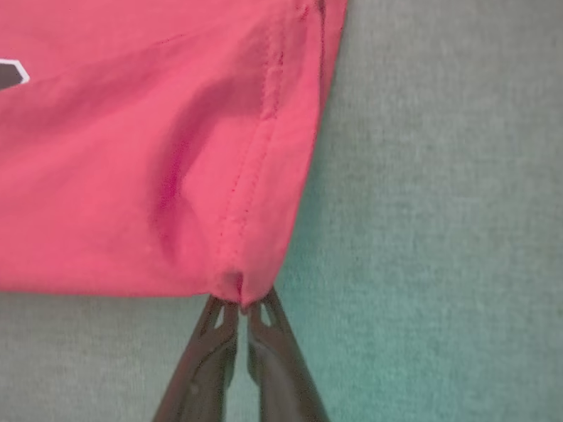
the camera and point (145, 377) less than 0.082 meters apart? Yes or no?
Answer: No
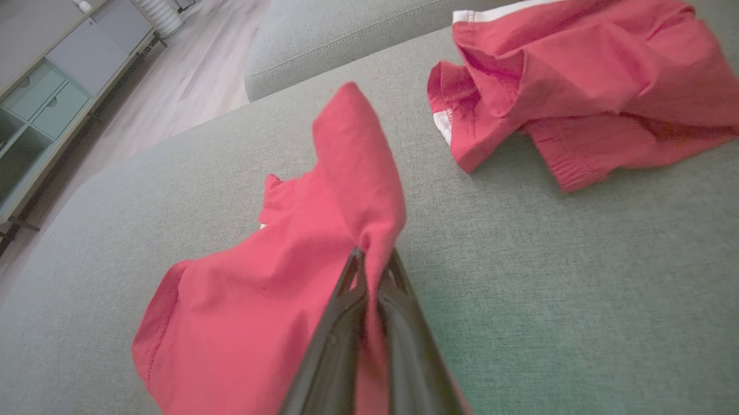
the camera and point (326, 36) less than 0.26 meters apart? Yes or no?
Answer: No
